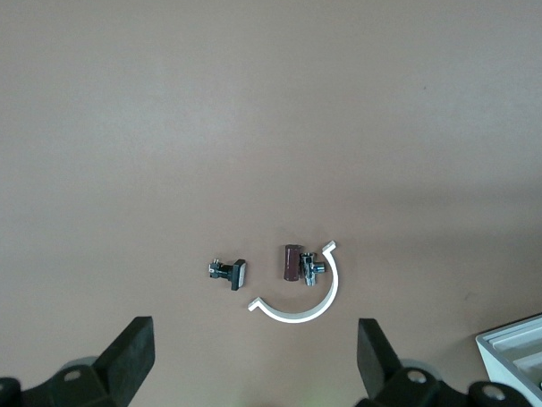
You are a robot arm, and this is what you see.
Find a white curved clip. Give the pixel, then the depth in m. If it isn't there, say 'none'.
x=317, y=311, 0.632 m
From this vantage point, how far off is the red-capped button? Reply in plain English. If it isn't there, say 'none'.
none
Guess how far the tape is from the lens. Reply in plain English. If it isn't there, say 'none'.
none
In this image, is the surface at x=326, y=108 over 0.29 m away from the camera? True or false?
True
